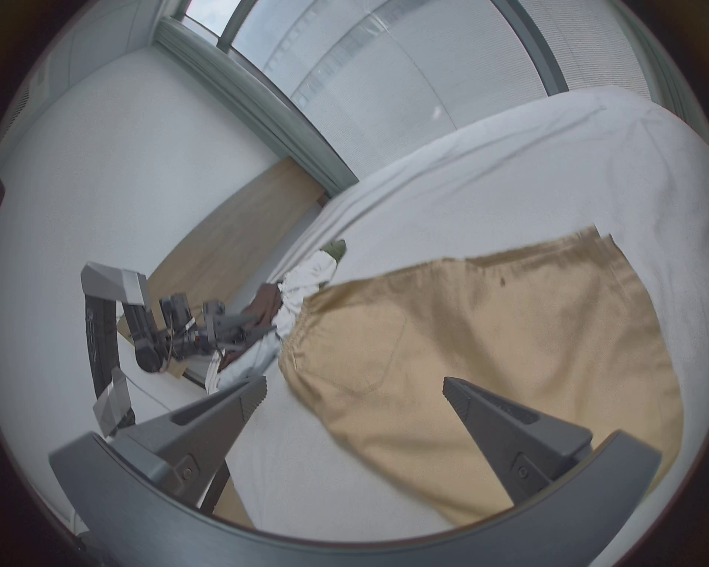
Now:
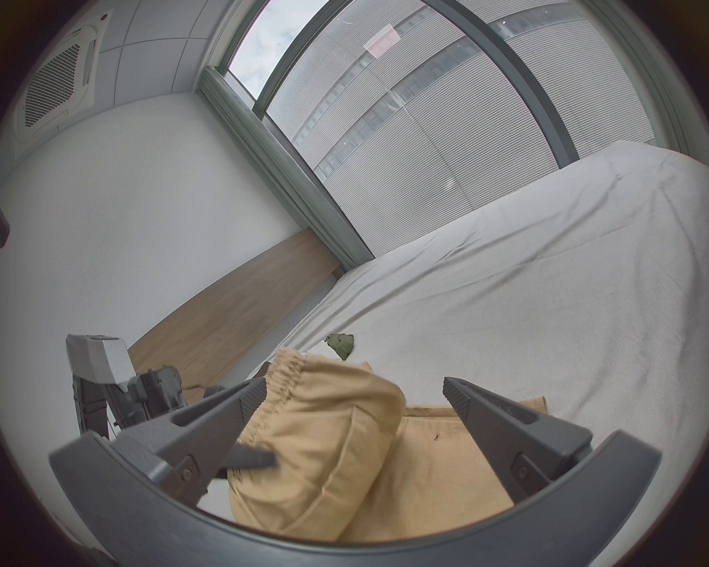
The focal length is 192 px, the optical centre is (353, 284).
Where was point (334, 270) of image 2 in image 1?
[319, 197]
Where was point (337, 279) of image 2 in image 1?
[322, 205]
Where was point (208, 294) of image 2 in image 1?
[195, 234]
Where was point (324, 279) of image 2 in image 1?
[310, 207]
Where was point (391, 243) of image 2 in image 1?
[376, 165]
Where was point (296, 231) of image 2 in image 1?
[276, 161]
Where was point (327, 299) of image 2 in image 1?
[315, 224]
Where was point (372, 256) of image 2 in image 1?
[357, 179]
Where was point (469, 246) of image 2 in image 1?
[453, 155]
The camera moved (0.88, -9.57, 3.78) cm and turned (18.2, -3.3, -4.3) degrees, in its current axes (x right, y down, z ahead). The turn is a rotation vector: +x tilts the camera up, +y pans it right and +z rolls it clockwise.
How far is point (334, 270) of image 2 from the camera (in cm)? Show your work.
Same point in image 1: (319, 197)
Lens distortion: small
With the camera's turn undone = (319, 197) rotated by (-18.2, 3.3, 4.3) degrees = (337, 262)
Disparity in y = 262 - 270 = -8 px, too small to triangulate
Estimated depth ≈ 145.6 cm
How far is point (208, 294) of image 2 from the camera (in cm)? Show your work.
Same point in image 1: (195, 234)
Lens distortion: too large to triangulate
Estimated depth ≈ 85.6 cm
